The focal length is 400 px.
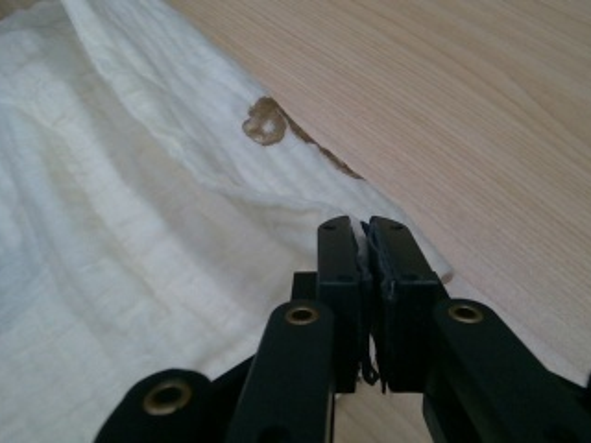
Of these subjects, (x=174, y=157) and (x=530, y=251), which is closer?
(x=530, y=251)

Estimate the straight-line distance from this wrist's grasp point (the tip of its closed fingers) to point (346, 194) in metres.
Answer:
0.061

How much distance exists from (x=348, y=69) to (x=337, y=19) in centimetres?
4.4

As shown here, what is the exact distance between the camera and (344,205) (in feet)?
0.544

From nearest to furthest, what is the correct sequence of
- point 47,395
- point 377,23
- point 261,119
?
point 47,395, point 261,119, point 377,23

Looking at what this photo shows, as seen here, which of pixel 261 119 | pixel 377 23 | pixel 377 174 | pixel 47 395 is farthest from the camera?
pixel 377 23

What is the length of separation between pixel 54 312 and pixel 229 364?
73 mm

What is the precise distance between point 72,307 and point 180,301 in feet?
0.133

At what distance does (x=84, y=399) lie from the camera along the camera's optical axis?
140 mm

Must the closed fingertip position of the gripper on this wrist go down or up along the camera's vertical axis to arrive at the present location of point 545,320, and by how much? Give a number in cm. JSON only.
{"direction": "down", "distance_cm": 2.9}

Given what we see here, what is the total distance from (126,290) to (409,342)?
0.121 meters

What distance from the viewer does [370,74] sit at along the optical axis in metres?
0.206

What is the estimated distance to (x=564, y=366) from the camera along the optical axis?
12.8cm

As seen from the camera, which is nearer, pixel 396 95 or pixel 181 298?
pixel 181 298

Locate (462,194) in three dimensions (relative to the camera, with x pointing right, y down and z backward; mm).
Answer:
(71, -11, -165)

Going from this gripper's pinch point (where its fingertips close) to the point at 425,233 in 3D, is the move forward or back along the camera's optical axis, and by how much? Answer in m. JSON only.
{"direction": "forward", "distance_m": 0.047}

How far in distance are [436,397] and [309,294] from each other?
3.0 cm

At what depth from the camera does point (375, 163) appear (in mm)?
178

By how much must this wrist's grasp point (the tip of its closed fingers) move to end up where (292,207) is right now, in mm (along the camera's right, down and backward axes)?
(-18, -12, -55)

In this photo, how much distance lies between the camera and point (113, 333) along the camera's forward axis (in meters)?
0.150

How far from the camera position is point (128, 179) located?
0.182 metres

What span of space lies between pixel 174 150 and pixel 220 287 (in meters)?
0.072

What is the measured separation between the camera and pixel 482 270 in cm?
14.8

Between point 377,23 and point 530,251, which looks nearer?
point 530,251

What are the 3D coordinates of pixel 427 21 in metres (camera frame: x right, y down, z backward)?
(0.076, -0.115, -0.225)

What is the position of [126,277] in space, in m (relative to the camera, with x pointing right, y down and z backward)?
(-0.065, 0.022, -0.161)

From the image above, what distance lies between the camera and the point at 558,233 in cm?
15.2
